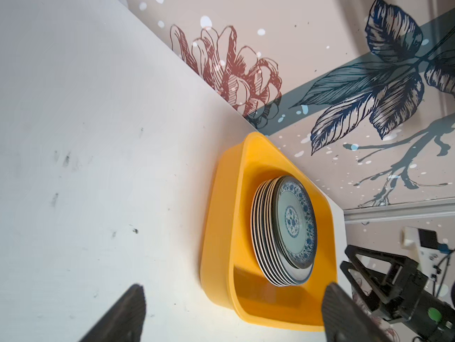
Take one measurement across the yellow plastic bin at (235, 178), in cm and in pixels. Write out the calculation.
Actual size ≈ 25.3 cm
Opposite edges: (259, 324), (286, 157)
Size in the image = √((286 - 259)² + (324 - 157)²) = 169 px
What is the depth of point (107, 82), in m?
0.28
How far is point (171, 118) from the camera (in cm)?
34.1
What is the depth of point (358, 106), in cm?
47.9
